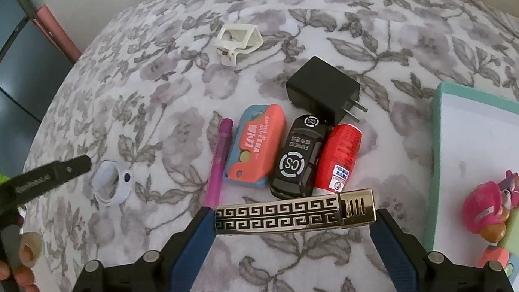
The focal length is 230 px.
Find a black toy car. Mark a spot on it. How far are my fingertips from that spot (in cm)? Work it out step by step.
Where the fingertips would meet: at (292, 209), depth ≈ 12.9 cm
Black toy car: at (299, 160), depth ≈ 15.9 cm
Ahead = object depth - fingertip depth = 15.9 - 12.9 = 3.0 cm
Right of the fingertips ≈ 0.5 cm
Down from the fingertips ≈ -2.7 cm
Straight-line distance = √(ahead² + right² + down²) = √(3.0² + 0.5² + (-2.7)²) = 4.1 cm
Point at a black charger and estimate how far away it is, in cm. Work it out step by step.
Pixel: (322, 91)
Opposite edges: (294, 73), (350, 109)
Size in pixels = √((350 - 294)² + (109 - 73)²) = 67 px
Real size ≈ 5.6 cm
Depth = focal length · real size / size in pixels = 230 · 5.6 / 67 = 19.2 cm
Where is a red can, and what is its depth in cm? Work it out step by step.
Pixel: (339, 161)
Opposite edges: (321, 153), (355, 164)
Size in pixels = √((355 - 321)² + (164 - 153)²) = 36 px
Real size ≈ 2.7 cm
Depth = focal length · real size / size in pixels = 230 · 2.7 / 36 = 17.2 cm
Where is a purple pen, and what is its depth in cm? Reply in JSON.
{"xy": [219, 160], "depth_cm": 18.6}
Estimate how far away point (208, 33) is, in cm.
30.0
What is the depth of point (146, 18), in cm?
41.7
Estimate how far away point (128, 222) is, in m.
0.191
